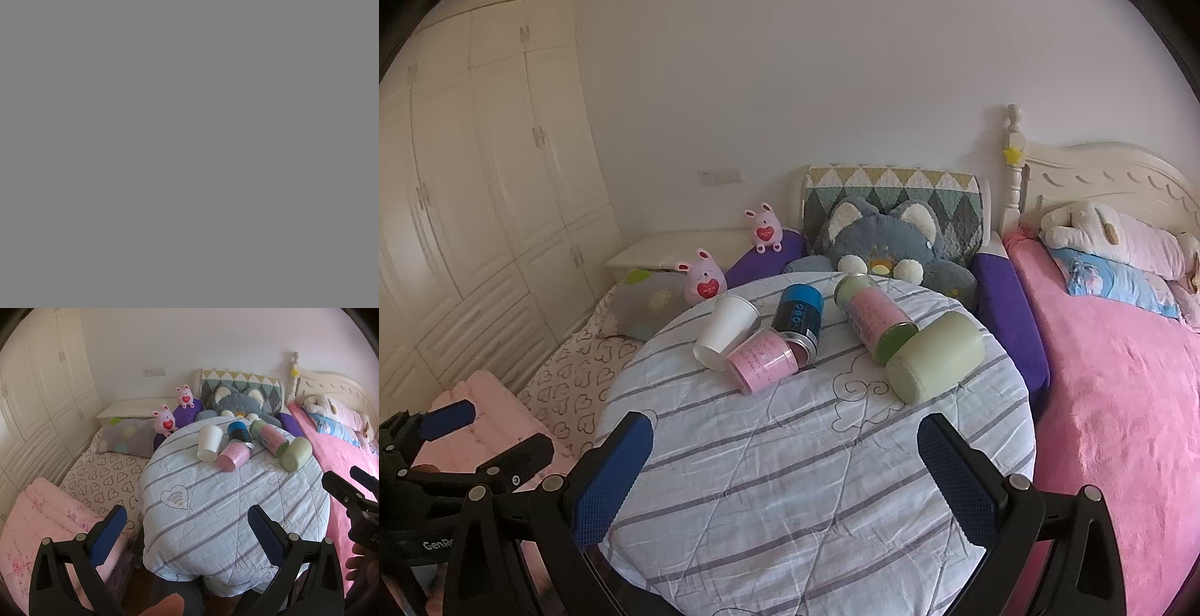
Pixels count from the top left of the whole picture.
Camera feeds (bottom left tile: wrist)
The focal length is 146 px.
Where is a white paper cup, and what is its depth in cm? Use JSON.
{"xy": [209, 446], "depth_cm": 36.4}
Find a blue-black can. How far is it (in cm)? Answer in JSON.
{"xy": [239, 431], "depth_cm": 39.0}
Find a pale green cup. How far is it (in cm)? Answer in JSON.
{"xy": [296, 454], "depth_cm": 31.3}
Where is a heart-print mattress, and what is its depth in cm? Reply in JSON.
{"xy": [102, 474], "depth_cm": 99.1}
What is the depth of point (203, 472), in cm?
37.1
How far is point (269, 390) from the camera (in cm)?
90.1
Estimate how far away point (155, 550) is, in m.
0.281
